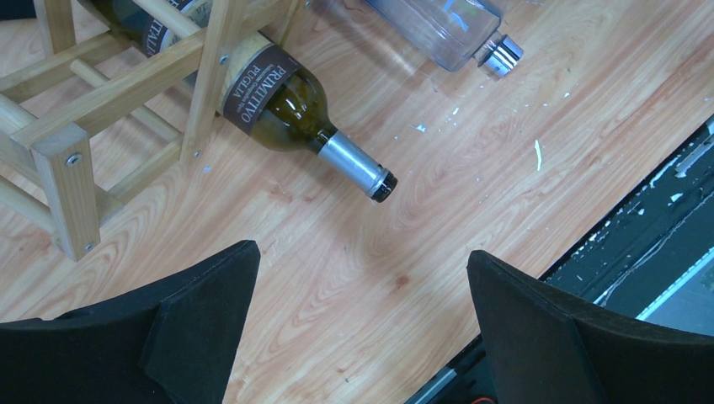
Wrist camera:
Q: Check whether the end effector's approach axis comes within 3.3 centimetres of the green wine bottle. Answer in JSON.
A: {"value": false}
Q: Do you know how far the fingertips are from the wine rack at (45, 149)? I need it in centimeters. No need to be exact. Answer in JSON.
A: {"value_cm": 13}
Q: The green wine bottle: how far in front of the fingers, along the direction the hand points? I need it in centimeters. No need to be exact. Answer in JSON.
A: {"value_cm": 15}
